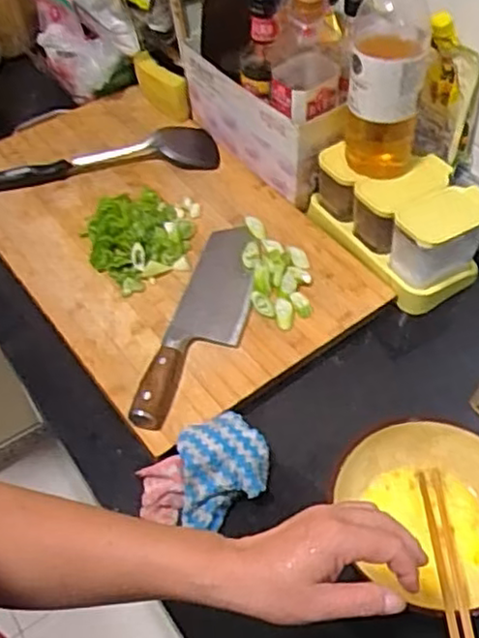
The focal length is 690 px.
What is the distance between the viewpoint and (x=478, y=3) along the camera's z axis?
2.512 ft

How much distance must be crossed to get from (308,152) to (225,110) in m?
0.148

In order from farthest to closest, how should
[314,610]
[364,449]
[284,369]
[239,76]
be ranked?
[239,76] → [284,369] → [364,449] → [314,610]

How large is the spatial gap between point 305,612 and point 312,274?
0.449 m

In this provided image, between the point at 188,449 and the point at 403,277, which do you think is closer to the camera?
the point at 188,449

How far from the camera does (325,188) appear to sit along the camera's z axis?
2.762 ft

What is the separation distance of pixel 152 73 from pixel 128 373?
0.450 m

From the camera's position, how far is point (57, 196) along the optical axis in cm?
91.7

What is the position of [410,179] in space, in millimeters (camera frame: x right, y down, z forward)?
(195, -159, 784)

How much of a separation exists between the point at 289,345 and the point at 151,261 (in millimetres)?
195

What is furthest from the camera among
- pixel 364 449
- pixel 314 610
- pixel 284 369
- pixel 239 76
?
pixel 239 76

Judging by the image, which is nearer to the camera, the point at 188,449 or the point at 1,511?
the point at 1,511

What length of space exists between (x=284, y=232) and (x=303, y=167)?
0.270ft

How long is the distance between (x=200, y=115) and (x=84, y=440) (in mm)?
476

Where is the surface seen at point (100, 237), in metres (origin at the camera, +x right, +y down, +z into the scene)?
(-0.167, -0.098, 0.838)

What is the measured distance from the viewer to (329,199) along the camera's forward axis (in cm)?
85.0

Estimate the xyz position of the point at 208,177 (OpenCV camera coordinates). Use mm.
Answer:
(-40, -185, 909)

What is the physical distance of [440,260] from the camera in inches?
29.21

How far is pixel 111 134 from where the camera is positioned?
3.244 ft

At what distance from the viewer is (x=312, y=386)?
37.14 inches

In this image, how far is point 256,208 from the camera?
0.874 m

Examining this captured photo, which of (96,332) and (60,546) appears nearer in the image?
(60,546)

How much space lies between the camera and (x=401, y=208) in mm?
764
